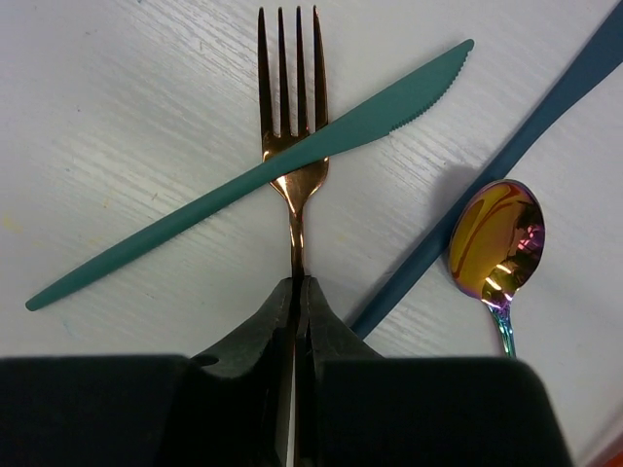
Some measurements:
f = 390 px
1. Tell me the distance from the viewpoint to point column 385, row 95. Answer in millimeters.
Roughly 133 mm from the viewpoint.
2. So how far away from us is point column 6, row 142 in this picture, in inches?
5.5 in or so.
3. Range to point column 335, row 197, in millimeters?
Maybe 144 mm.
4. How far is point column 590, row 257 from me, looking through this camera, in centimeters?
Looks like 14.9 cm.
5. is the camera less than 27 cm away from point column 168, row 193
yes
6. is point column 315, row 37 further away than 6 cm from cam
yes
